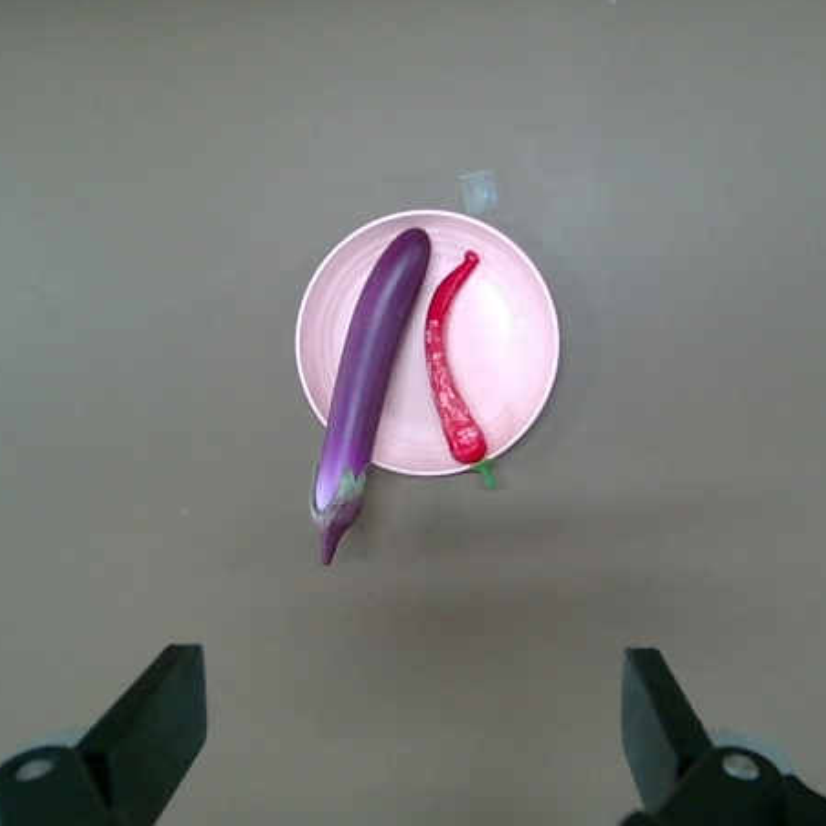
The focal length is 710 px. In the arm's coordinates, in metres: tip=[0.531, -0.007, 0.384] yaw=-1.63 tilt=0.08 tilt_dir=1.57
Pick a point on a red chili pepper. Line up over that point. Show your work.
Red chili pepper: at (465, 437)
Spot straight below the gripper: (488, 431)
Offset right in the image ≈ -0.016 m
Offset up in the image ≈ -0.002 m
Image right, in the arm's axes = (cos(yaw), sin(yaw)) = (cos(-1.63), sin(-1.63)) = (-0.059, -0.998)
Image up, in the arm's axes = (-sin(yaw), cos(yaw)) = (0.998, -0.059)
Move = offset right × image right + offset up × image up = -0.016 × (-0.059, -0.998) + (-0.002) × (0.998, -0.059) = (-0.001, 0.016) m
New position = tip + move = (0.531, -0.007) + (-0.001, 0.016) = (0.530, 0.009) m
Distance to move = √((-0.001)² + 0.016²) = 0.016 m
Lined up to begin with (within 0.02 m)? 0.016 < 0.02, so yes
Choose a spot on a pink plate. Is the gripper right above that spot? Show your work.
Pink plate: at (501, 328)
Spot straight below the gripper: (488, 431)
Offset right in the image ≈ 0.010 m
Offset up in the image ≈ 0.078 m
Image right, in the arm's axes = (cos(yaw), sin(yaw)) = (cos(-1.63), sin(-1.63)) = (-0.059, -0.998)
Image up, in the arm's axes = (-sin(yaw), cos(yaw)) = (0.998, -0.059)
Move = offset right × image right + offset up × image up = 0.010 × (-0.059, -0.998) + 0.078 × (0.998, -0.059) = (0.077, -0.015) m
New position = tip + move = (0.531, -0.007) + (0.077, -0.015) = (0.608, -0.022) m
Distance to move = √(0.077² + (-0.015)²) = 0.078 m
Lined up (within 0.02 m)? 0.078 ≥ 0.02, so no
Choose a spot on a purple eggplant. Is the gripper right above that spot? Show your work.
Purple eggplant: at (388, 296)
Spot straight below the gripper: (488, 431)
Offset right in the image ≈ -0.070 m
Offset up in the image ≈ 0.101 m
Image right, in the arm's axes = (cos(yaw), sin(yaw)) = (cos(-1.63), sin(-1.63)) = (-0.059, -0.998)
Image up, in the arm's axes = (-sin(yaw), cos(yaw)) = (0.998, -0.059)
Move = offset right × image right + offset up × image up = -0.070 × (-0.059, -0.998) + 0.101 × (0.998, -0.059) = (0.105, 0.064) m
New position = tip + move = (0.531, -0.007) + (0.105, 0.064) = (0.636, 0.057) m
Distance to move = √(0.105² + 0.064²) = 0.123 m
Lined up (within 0.02 m)? 0.123 ≥ 0.02, so no
